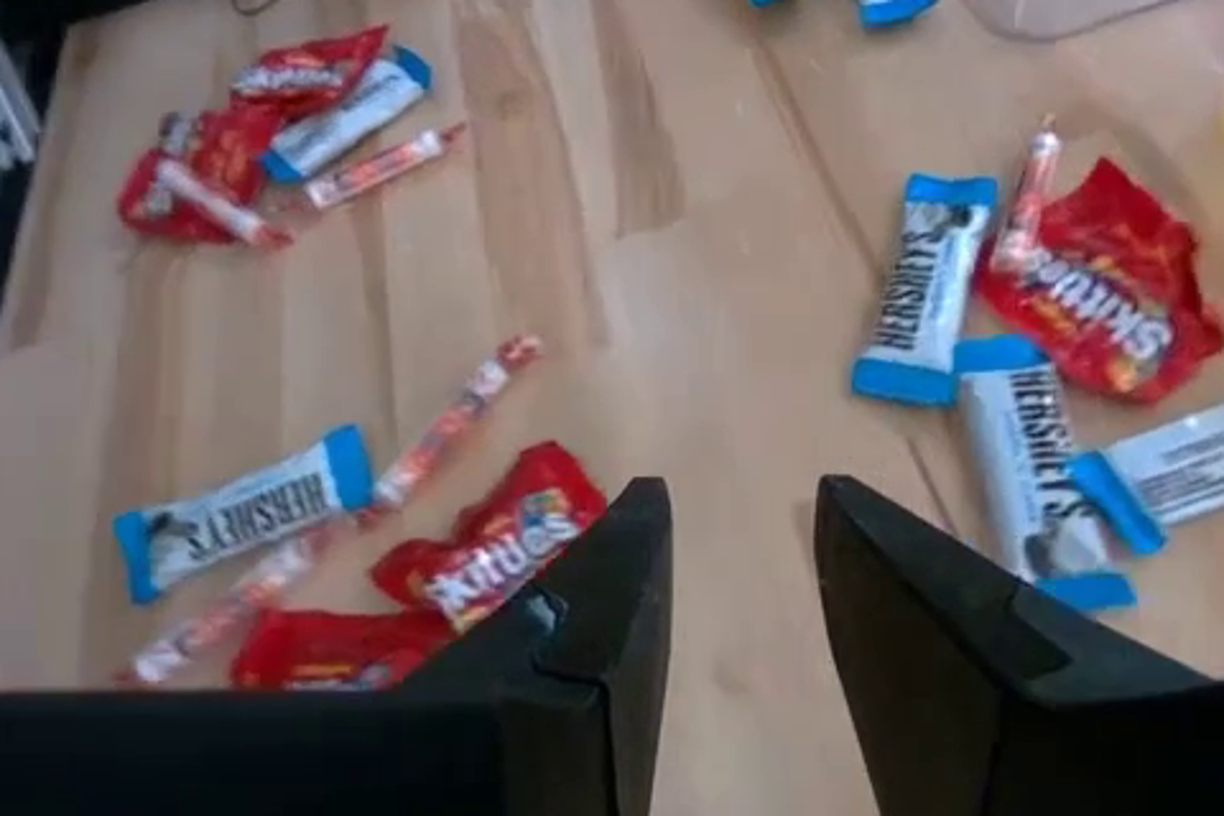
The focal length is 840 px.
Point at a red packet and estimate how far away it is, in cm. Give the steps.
Pixel: (1105, 299)
Opposite edges: (1046, 213), (1184, 379)
Span in the image = sqrt((1184 - 1046)**2 + (379 - 213)**2) = 216 px
True span ~ 7.6 cm
Distance from the camera = focal length * true span / span in the image = 840 * 7.6 / 216 = 29.6 cm
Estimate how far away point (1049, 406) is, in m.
0.263
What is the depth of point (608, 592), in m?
0.072
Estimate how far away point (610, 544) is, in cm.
8.4
